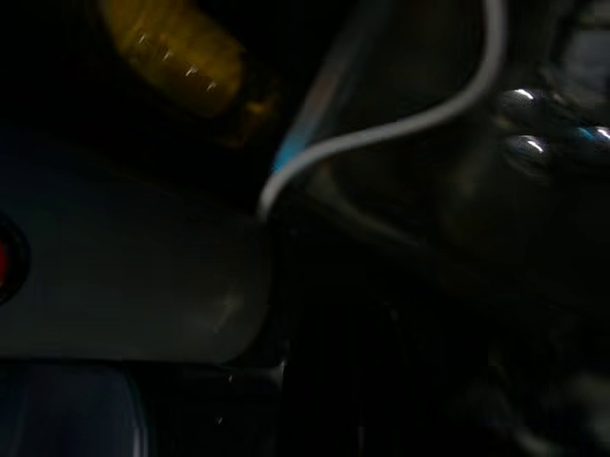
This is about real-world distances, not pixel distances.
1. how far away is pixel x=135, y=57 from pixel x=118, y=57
1.3 cm
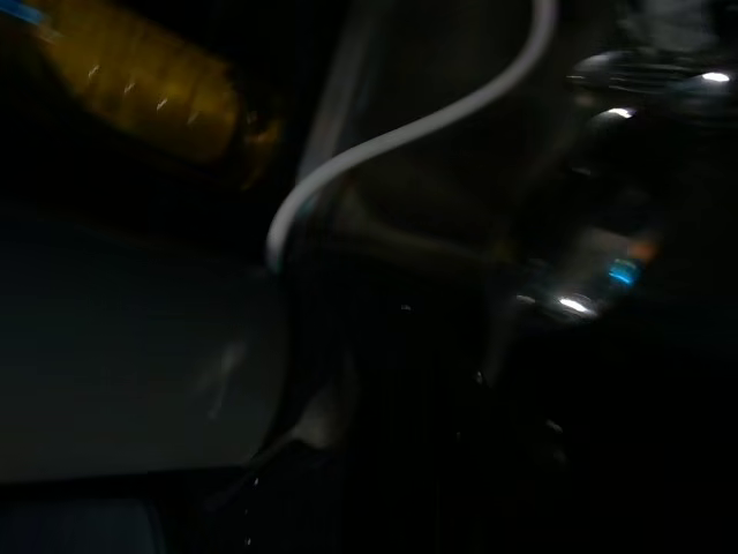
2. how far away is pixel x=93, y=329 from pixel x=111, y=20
24.5 cm
